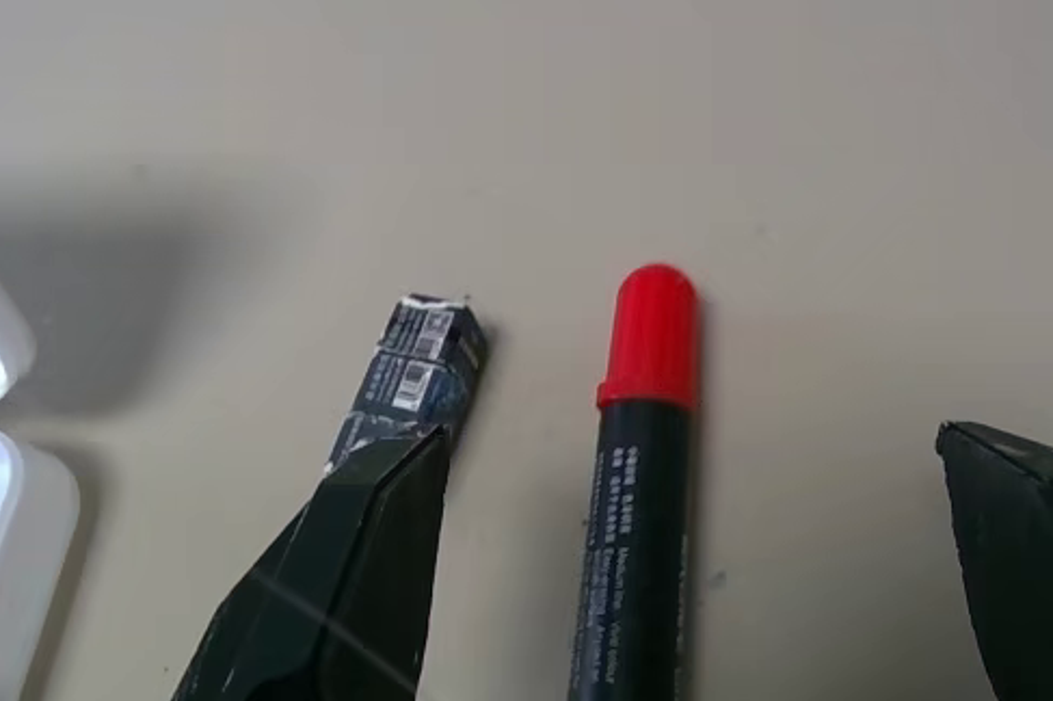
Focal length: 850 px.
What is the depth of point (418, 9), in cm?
22.4
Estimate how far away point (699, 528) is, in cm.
15.7
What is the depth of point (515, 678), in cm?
14.8
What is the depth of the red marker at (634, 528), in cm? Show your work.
True size ≈ 1.8 cm
Edges: (586, 524), (690, 534)
Size in the image = √((690 − 586)² + (534 − 524)²) = 104 px
Distance from the camera = focal length × true size / size in the image = 850 × 1.8 / 104 = 14.7 cm
